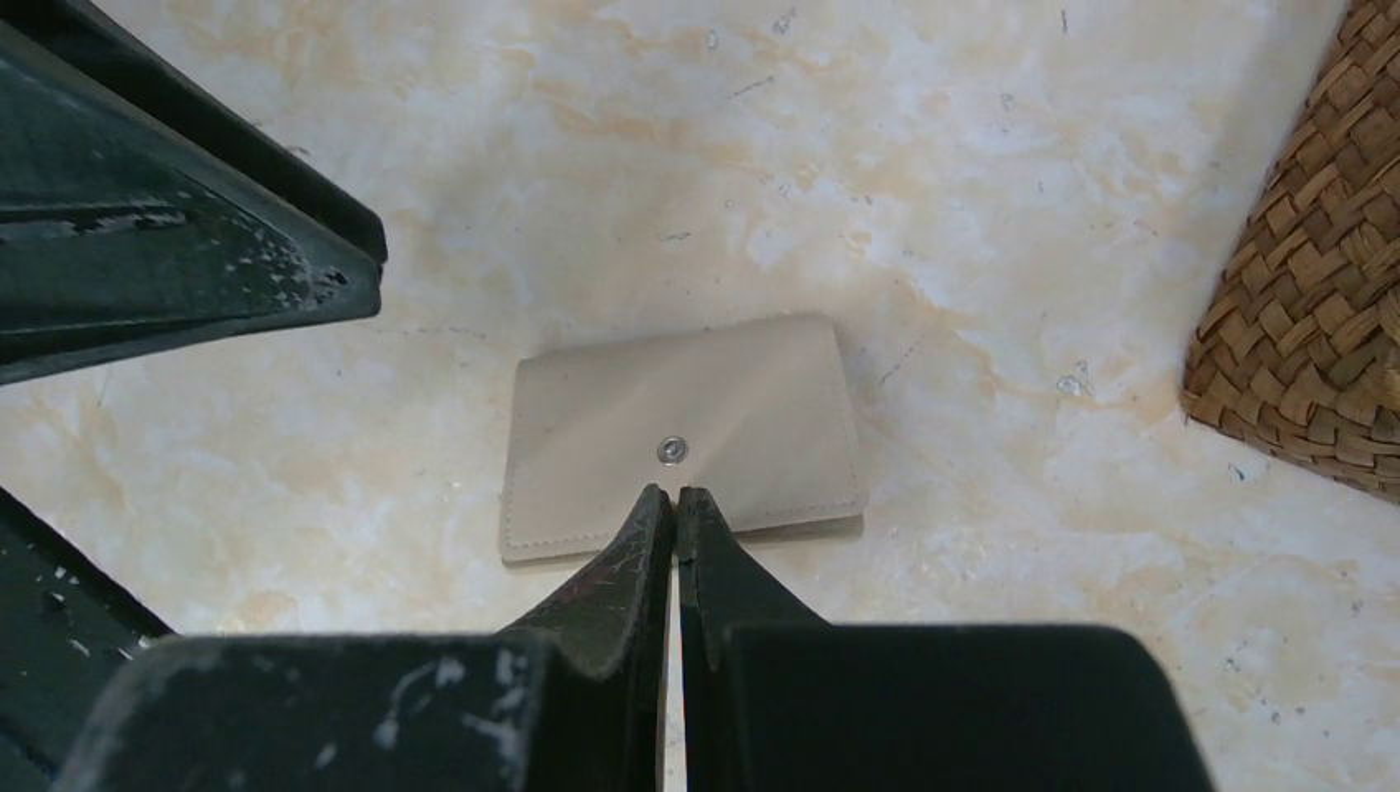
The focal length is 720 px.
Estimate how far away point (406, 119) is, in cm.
25.7
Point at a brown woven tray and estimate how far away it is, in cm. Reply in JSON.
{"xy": [1295, 347], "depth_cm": 17.9}
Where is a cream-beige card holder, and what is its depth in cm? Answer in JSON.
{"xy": [712, 408], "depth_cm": 21.2}
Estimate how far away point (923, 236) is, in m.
0.236
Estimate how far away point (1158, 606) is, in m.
0.228
